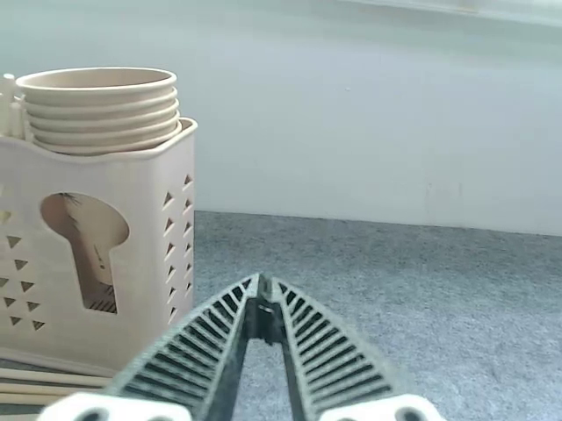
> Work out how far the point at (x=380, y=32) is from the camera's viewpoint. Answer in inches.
15.8
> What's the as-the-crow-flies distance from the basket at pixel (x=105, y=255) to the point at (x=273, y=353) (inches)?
5.5
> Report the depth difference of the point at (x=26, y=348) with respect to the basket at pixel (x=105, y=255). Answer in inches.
1.6
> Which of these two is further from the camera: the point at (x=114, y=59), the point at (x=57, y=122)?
point at (x=114, y=59)
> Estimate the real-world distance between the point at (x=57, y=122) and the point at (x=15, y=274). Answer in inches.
4.3
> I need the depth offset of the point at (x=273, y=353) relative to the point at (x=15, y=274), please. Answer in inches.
2.3
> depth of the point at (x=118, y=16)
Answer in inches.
15.4
